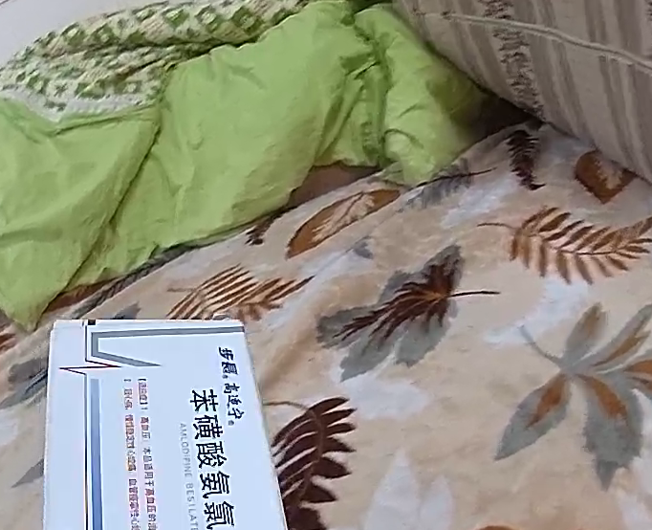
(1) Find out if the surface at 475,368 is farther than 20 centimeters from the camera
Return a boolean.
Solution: True
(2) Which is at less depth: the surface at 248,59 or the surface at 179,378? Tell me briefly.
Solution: The surface at 179,378 is closer to the camera.
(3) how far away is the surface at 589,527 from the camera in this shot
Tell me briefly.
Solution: Depth: 24.8 centimeters.
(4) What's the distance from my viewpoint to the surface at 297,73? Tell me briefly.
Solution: The surface at 297,73 sits about 77.5 centimeters away.
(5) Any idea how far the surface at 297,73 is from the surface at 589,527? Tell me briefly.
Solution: approx 66.7 centimeters
